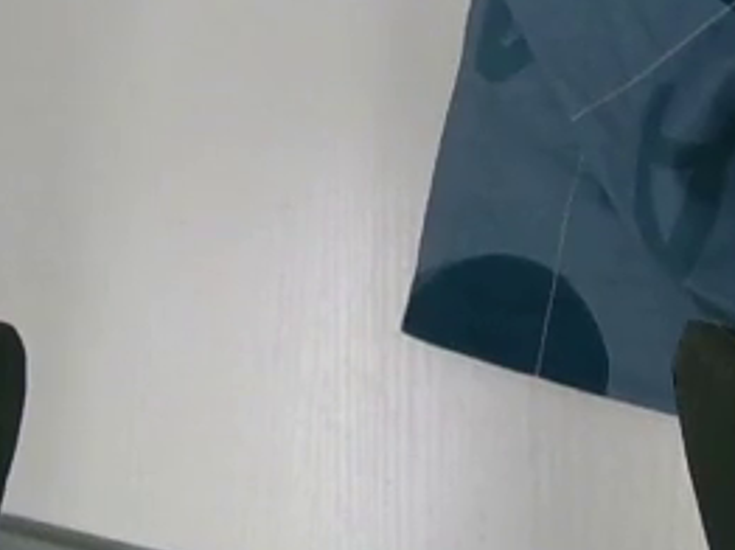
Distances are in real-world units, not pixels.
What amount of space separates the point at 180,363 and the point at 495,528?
134 mm

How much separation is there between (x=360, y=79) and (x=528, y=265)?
0.087 m

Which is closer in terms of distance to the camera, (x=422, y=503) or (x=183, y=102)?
(x=422, y=503)

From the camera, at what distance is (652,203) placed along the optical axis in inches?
12.60

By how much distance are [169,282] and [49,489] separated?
10.9 centimetres

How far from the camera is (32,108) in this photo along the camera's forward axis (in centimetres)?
45.4

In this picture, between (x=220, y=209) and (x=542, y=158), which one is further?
(x=220, y=209)

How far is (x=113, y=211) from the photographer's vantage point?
0.432 m

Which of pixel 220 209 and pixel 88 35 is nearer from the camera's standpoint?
pixel 220 209

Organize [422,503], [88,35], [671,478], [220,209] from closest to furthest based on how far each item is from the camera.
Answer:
1. [671,478]
2. [422,503]
3. [220,209]
4. [88,35]

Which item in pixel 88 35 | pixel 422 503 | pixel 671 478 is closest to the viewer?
pixel 671 478

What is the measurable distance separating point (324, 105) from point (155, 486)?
0.161 metres

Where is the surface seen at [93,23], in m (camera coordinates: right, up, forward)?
(-0.110, 0.101, 0.435)

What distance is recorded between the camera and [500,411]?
1.166 ft

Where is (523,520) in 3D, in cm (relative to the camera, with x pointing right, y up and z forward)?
(4.9, -7.7, 35.4)

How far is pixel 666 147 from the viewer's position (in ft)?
1.047

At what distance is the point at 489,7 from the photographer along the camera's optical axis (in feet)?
1.144

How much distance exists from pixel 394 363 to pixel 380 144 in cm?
7.4

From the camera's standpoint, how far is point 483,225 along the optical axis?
0.355 meters

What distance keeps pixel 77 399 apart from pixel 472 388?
0.173m

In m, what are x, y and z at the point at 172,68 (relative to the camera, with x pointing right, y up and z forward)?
(-0.074, 0.079, 0.414)

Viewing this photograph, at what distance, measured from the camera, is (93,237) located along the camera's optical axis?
0.437 m

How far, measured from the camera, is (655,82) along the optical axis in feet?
1.058
